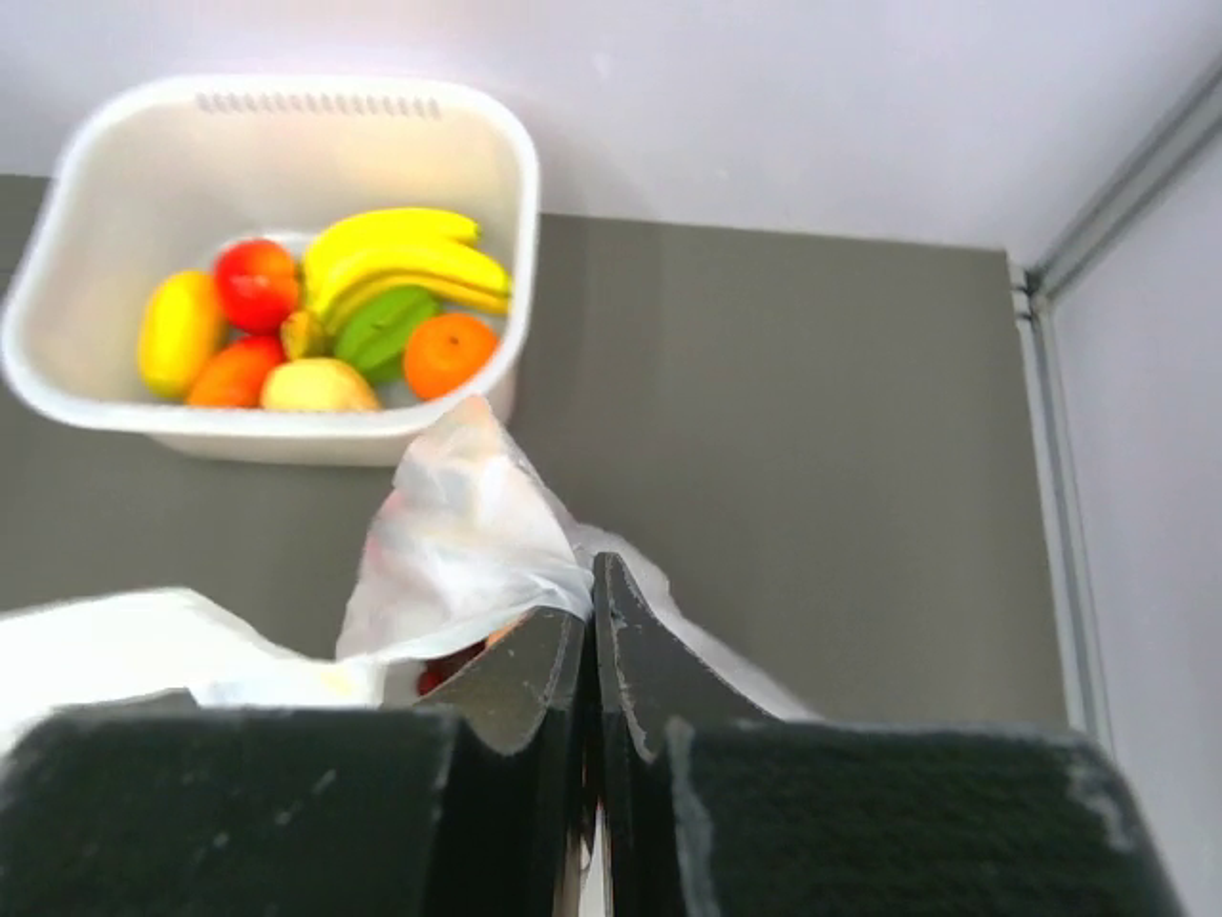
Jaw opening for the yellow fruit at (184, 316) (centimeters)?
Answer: Just about 6.5 cm.
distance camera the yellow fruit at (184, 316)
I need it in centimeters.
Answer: Close to 58.4 cm.
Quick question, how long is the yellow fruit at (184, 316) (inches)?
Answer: Around 3.8 in, longest side.
